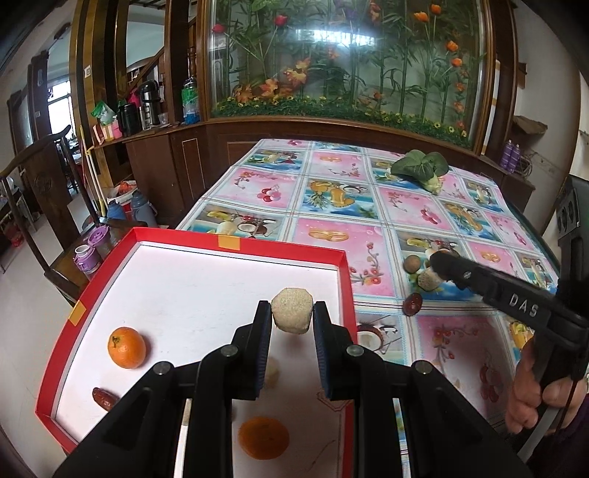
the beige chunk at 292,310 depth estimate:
5 inches
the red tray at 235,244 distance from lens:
9 inches
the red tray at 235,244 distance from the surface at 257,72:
51 inches
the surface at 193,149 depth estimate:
49 inches
